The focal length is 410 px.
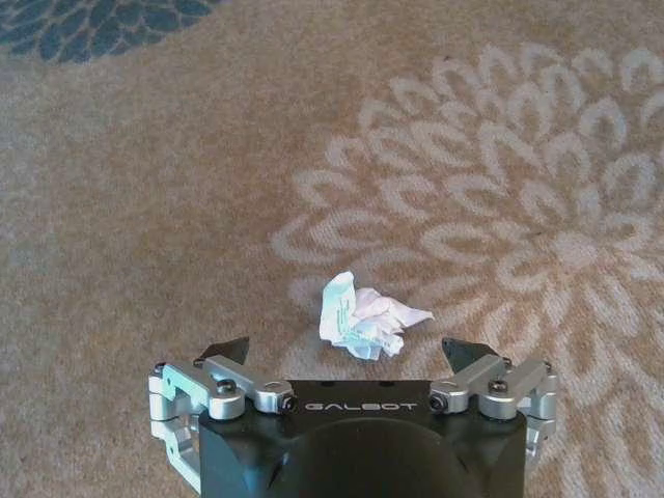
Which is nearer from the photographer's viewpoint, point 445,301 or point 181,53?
point 445,301

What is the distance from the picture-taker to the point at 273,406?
12.7cm

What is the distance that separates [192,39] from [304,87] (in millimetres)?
151

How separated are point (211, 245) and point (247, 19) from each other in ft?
0.91

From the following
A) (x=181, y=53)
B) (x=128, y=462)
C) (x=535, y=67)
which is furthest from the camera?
(x=181, y=53)

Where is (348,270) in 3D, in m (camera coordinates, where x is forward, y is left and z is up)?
(0.316, -0.015, -0.013)

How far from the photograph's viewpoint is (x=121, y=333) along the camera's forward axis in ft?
1.02

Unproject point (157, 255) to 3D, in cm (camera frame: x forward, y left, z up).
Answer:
(33.7, 14.3, -0.2)

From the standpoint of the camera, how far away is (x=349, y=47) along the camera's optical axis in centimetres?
41.6

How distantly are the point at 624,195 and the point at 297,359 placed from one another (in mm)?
283

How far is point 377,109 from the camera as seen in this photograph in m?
0.38

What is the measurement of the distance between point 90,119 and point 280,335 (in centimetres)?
30.3

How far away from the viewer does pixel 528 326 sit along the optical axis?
0.28 metres

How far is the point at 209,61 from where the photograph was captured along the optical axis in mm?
427

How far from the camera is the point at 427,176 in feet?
1.12

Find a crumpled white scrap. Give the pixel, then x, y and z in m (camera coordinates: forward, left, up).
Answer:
(364,316), at (0.290, -0.025, -0.045)

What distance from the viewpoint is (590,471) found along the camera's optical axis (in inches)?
9.63

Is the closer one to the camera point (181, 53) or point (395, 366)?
point (395, 366)
